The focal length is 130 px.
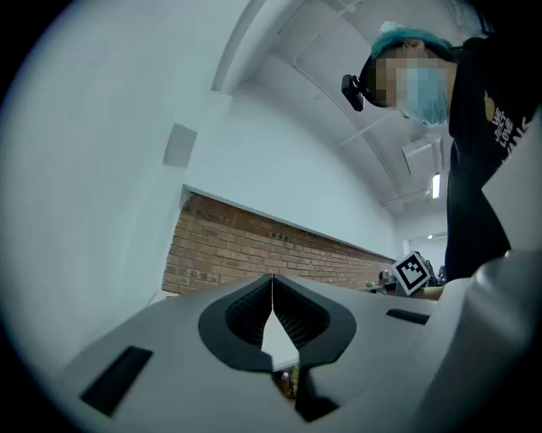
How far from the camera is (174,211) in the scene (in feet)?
2.24

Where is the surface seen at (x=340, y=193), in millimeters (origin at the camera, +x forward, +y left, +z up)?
(1603, -929, 271)

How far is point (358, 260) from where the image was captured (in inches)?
70.74

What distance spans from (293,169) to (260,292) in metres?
1.25

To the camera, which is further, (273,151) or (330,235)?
(330,235)

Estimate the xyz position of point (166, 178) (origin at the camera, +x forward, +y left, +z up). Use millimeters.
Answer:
(594, 594, 200)

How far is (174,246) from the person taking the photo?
0.70 meters

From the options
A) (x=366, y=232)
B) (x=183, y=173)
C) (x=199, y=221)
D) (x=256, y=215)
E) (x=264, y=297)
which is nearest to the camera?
(x=264, y=297)

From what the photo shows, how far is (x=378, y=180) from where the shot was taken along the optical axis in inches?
98.36

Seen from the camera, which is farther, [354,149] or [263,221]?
[354,149]

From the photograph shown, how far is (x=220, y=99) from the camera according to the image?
2.430 feet

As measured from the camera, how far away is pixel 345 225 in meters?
1.50

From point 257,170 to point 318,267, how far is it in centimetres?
115.7

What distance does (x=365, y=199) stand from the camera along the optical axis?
2.12 meters

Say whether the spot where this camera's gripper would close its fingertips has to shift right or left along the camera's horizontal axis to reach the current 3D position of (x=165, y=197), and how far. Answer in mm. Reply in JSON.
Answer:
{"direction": "left", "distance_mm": 578}

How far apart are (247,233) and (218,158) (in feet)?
1.99

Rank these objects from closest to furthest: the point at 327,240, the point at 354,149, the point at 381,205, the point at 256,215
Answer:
the point at 256,215, the point at 327,240, the point at 354,149, the point at 381,205

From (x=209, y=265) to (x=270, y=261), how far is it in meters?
0.48

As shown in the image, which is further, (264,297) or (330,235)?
(330,235)

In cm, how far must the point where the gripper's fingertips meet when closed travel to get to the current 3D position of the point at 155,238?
71.3

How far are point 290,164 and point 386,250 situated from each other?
3040mm

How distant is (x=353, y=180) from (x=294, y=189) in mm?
1555

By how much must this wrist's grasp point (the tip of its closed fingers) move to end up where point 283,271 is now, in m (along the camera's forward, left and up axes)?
(0.951, -0.097, -0.463)

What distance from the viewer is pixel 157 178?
22.18 inches

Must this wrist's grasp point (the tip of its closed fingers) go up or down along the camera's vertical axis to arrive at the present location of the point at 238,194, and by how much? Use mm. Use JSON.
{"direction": "up", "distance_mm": 180}

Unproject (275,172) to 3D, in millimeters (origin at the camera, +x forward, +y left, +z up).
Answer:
(1084, -38, 359)

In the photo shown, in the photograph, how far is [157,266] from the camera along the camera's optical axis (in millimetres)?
530
